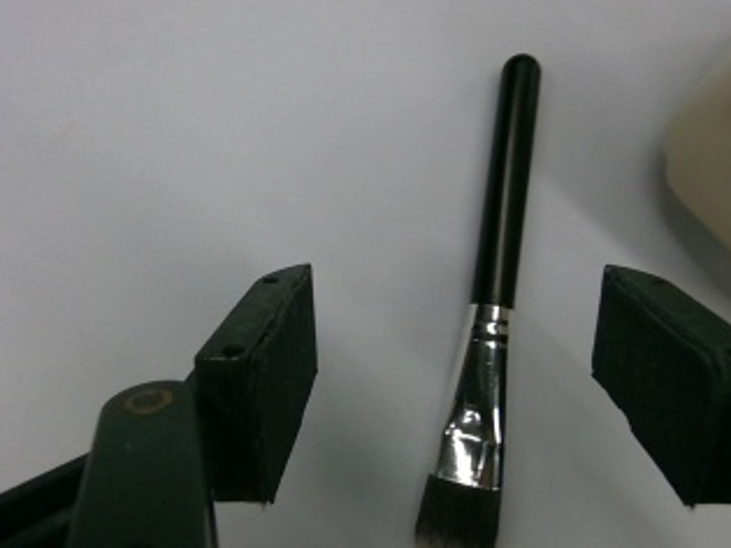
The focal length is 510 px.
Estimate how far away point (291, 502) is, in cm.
12.8
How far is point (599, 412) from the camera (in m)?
0.137
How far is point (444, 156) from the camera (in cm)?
14.6
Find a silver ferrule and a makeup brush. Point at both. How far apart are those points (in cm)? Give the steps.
Silver ferrule: pixel (472, 440), depth ≈ 12.7 cm
Makeup brush: pixel (462, 495), depth ≈ 12.4 cm
Gap in the image plane ≈ 1.3 cm
Depth gap = 12.7 − 12.4 = 0.3 cm
Total distance = √(gap in the image plane² + depth gap²) = √(1.3² + 0.3²) = 1.3 cm
